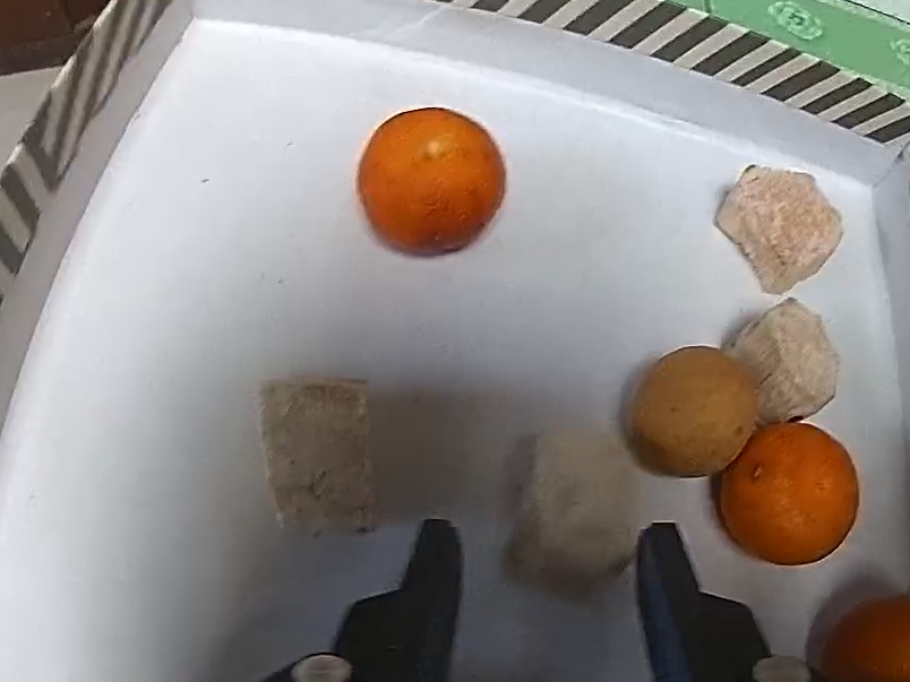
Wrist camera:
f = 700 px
Query: With a horizontal ruler's zero at the left edge of the photo, which has the larger reading, the pale fuzzy block seen at <317, 423> or the tan ball?
Result: the tan ball
Query: From the camera's view, a person staring at the tan ball hears 'look at the pale fuzzy block seen at <317, 423>'. Which way do they turn, left or right?
Result: left
